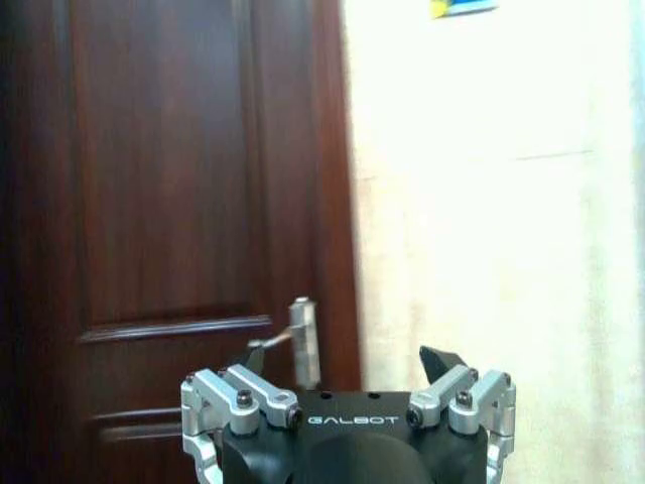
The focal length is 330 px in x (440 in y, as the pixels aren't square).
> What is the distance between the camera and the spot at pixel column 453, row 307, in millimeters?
580 mm.
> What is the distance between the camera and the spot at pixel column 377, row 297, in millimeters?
586 mm.
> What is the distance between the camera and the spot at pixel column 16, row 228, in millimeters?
722 mm.
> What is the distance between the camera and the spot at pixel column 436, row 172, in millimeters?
579 mm.
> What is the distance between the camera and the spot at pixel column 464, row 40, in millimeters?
575 mm.
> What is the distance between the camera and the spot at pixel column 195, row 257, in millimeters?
702 mm.
